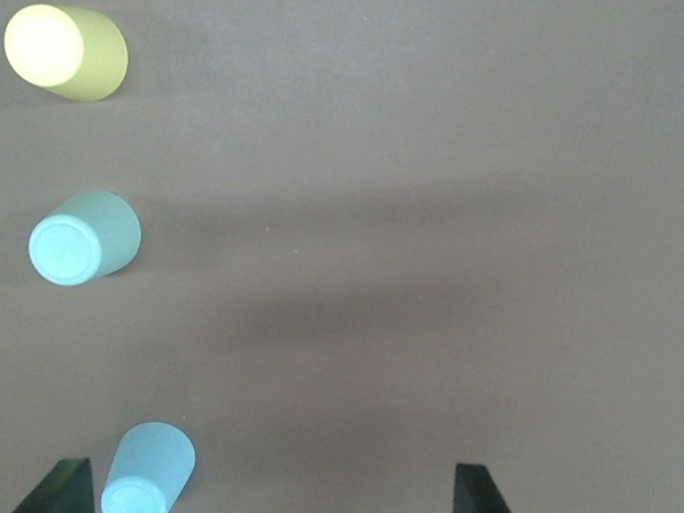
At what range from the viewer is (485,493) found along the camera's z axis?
0.13 meters

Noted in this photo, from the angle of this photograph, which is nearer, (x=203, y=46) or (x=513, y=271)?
(x=203, y=46)

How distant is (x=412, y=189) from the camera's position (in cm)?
54.9

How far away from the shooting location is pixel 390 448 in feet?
1.99

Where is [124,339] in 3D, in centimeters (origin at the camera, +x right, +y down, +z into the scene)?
(-20.5, 7.8, 56.8)

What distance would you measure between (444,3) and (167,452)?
0.47 m

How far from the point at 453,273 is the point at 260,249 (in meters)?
0.18

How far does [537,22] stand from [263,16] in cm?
23.2

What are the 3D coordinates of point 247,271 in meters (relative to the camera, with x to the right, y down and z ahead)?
(-0.087, 0.014, 0.559)

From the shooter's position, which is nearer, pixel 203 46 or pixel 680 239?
pixel 203 46

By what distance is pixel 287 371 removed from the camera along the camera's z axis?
583mm

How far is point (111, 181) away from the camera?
53.4 centimetres

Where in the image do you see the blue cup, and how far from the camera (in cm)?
(146, 480), 51.9 cm

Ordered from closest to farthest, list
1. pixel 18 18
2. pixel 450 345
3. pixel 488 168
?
pixel 18 18 < pixel 488 168 < pixel 450 345

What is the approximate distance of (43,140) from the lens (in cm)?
52.3

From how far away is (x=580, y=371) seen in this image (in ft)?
1.96

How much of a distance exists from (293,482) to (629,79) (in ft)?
1.60

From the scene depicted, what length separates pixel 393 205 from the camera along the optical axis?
0.55m
